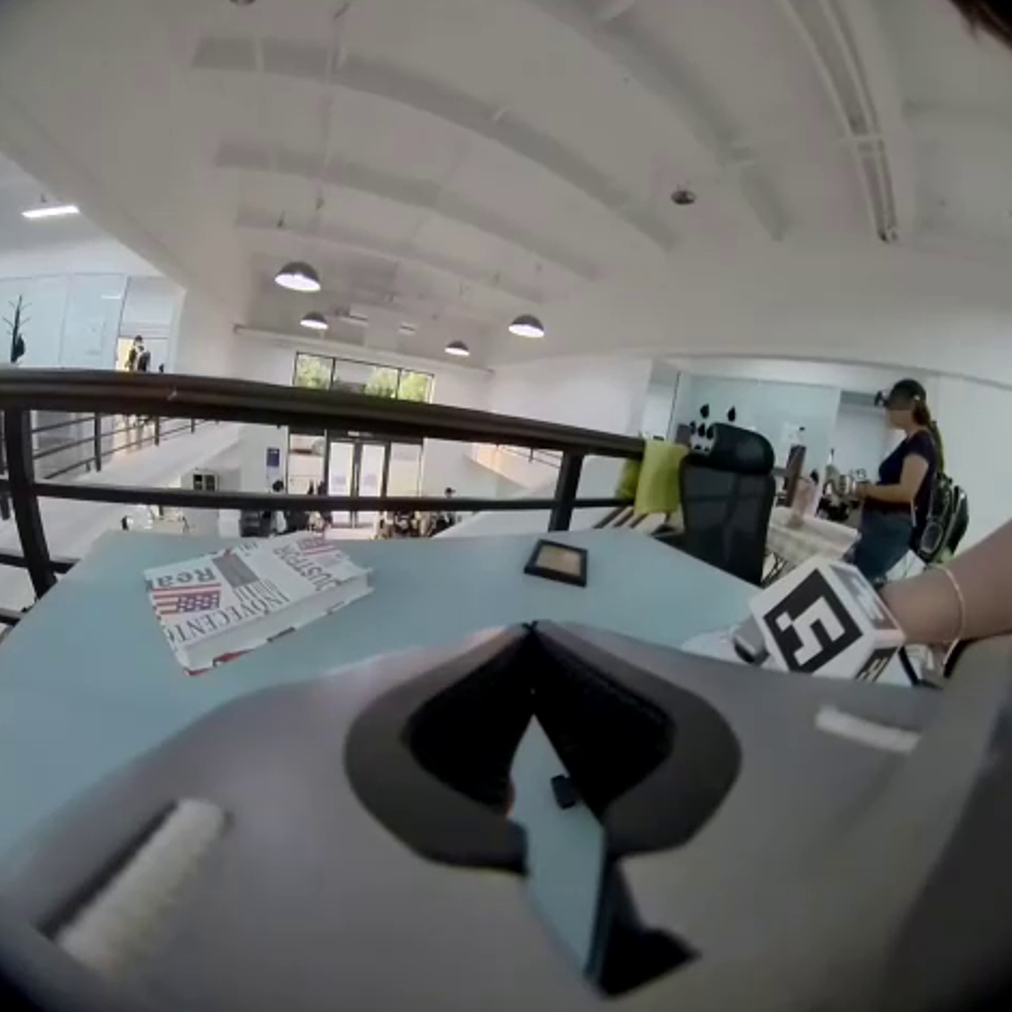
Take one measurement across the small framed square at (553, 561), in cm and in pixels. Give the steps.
True size ~ 10.6 cm
Edge pixels: (532, 556), (586, 569)
Size in pixels = sqrt((586 - 532)**2 + (569 - 556)**2) = 56 px
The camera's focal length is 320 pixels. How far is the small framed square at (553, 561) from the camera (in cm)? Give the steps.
Depth = focal length * true size / size in pixels = 320 * 10.6 / 56 = 60.6 cm
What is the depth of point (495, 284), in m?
4.767
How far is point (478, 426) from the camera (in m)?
0.749
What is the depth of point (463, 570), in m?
0.525
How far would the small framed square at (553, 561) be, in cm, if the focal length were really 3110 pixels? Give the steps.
Depth = focal length * true size / size in pixels = 3110 * 10.6 / 56 = 588.7 cm
